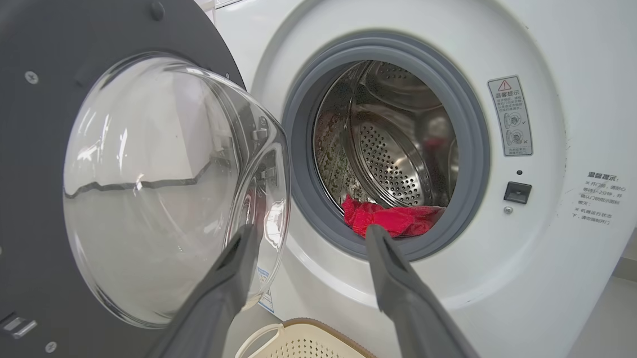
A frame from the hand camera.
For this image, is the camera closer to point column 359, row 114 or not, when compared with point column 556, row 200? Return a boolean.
false
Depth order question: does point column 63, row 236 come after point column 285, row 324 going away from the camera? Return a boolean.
false
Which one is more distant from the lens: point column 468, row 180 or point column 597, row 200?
That would be point column 468, row 180.
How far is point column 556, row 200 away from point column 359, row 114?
They're about 55.8 centimetres apart.
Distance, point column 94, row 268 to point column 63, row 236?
The distance is about 3.9 centimetres.
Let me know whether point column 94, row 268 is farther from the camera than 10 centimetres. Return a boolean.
true
